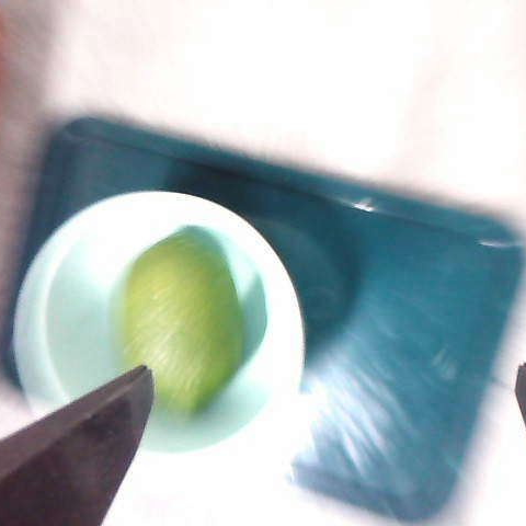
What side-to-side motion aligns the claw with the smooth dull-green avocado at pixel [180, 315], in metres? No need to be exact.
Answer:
0.06 metres left.
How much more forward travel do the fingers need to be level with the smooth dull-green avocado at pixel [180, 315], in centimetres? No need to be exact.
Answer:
8 centimetres.
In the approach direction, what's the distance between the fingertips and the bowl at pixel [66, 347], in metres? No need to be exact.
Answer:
0.08 metres.
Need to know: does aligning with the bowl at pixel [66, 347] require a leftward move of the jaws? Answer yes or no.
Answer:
Yes.
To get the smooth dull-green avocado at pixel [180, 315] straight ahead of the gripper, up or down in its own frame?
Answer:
Down.
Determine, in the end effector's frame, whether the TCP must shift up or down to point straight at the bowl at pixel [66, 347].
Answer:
Down.
